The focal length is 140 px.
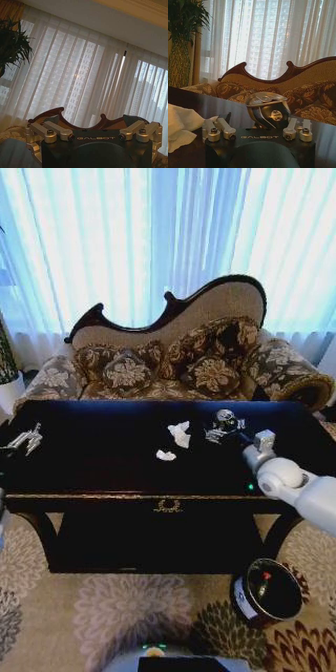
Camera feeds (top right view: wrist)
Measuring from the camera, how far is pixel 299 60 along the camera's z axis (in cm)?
207.4

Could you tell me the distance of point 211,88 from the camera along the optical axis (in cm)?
151.2

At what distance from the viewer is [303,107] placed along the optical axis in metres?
1.226

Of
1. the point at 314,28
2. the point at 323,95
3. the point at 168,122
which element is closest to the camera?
the point at 168,122

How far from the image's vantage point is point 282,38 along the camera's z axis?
6.897 ft

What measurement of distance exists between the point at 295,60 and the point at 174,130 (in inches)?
82.03

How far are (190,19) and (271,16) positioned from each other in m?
1.172

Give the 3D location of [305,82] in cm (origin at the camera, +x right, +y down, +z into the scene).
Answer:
(56.2, -1.2, 144.8)

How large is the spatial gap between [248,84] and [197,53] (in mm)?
1444

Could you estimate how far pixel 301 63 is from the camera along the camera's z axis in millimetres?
2067

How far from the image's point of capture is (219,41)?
8.020ft

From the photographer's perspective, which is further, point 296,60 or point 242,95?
point 296,60

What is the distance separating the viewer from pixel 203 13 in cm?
186.3

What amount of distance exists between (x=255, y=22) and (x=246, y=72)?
0.971 m

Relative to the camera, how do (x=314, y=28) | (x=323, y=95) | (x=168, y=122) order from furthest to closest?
1. (x=314, y=28)
2. (x=323, y=95)
3. (x=168, y=122)

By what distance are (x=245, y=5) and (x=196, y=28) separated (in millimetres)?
901

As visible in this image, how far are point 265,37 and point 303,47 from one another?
60.3 cm

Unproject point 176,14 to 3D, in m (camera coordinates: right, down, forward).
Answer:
(-0.938, -0.869, 1.666)

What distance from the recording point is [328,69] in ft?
4.543

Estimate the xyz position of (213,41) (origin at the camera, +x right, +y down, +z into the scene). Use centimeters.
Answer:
(-69.5, -78.4, 248.5)

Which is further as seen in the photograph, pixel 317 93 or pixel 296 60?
pixel 296 60

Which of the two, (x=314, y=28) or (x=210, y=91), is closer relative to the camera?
(x=210, y=91)

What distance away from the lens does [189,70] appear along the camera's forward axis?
1995mm
